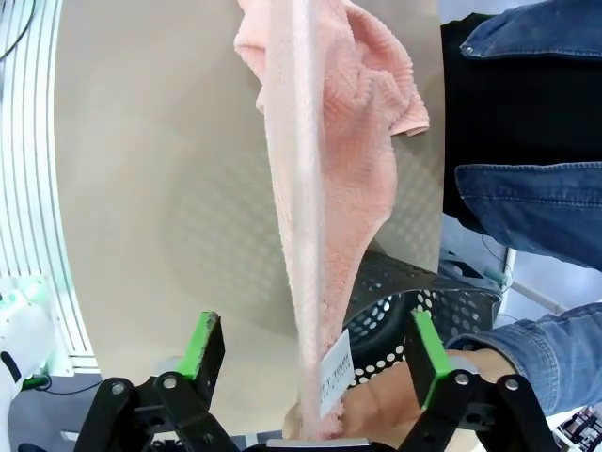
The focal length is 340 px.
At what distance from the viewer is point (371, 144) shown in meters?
0.39

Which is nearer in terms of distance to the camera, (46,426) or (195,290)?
(195,290)

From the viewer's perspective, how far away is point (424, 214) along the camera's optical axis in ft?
1.75

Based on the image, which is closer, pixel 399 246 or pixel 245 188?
pixel 245 188

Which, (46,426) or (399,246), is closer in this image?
(399,246)

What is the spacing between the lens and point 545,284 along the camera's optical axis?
172.4 cm

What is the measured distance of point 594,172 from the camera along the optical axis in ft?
0.89

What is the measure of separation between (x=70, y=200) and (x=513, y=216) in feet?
2.03

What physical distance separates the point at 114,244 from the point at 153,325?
138 mm

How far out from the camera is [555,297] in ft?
5.45

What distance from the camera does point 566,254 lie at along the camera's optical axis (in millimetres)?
346

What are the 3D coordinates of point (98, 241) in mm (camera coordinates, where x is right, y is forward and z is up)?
(-291, 429, -14)

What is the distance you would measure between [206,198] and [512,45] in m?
0.47

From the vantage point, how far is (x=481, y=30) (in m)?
0.40

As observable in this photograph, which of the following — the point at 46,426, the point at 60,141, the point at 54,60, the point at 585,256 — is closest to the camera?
the point at 585,256

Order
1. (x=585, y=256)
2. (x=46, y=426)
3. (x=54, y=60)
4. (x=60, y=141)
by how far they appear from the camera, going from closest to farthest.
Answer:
(x=585, y=256), (x=60, y=141), (x=54, y=60), (x=46, y=426)

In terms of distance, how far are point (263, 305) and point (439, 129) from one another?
39.4 cm

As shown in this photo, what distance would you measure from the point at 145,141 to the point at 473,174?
18.26 inches

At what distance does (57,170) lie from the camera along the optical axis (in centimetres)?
39.2

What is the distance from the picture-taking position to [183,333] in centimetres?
49.0

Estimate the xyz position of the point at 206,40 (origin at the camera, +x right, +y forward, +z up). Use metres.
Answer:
(-0.129, 0.400, 0.258)

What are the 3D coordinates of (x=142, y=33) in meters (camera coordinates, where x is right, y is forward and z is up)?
(-0.218, 0.377, 0.271)

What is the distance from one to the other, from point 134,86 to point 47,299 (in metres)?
0.47
